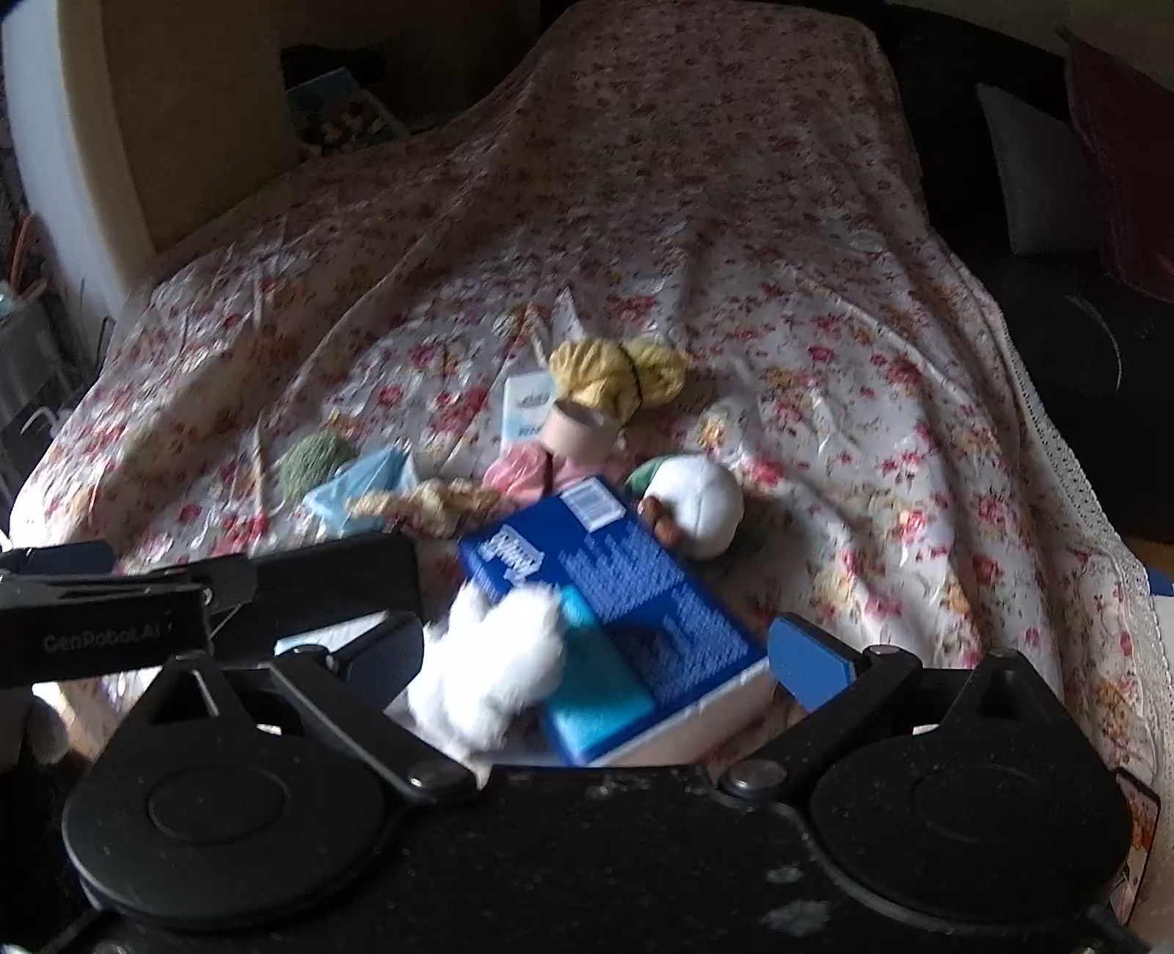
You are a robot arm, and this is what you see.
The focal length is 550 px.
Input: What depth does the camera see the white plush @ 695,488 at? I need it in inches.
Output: 11.1
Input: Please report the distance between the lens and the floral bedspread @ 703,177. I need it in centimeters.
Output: 72.0
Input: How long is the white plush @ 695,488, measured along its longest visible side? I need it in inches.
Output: 2.2
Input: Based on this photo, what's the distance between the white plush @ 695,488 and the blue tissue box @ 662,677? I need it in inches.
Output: 4.1
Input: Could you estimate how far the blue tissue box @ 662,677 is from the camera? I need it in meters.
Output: 0.212
